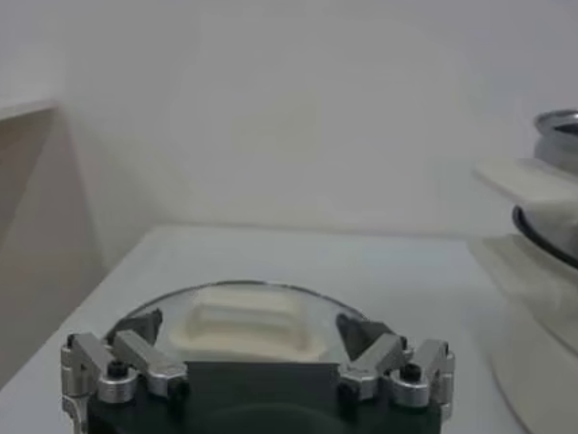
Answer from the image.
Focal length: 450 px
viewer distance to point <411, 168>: 66.1 cm
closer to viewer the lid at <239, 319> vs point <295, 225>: The lid at <239, 319>
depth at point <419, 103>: 63.4 cm
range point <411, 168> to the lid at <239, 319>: 38.5 cm
